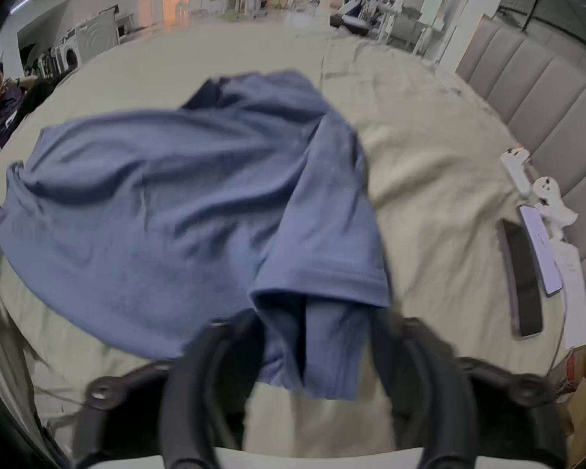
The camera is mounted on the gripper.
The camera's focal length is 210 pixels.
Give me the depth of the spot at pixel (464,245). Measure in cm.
18.0 cm

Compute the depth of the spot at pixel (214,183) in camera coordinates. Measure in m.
0.244 m

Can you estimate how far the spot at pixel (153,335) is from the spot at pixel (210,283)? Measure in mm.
82 mm

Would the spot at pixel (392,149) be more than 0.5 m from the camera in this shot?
no

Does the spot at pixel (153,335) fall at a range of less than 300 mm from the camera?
yes

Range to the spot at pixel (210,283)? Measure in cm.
19.3 cm

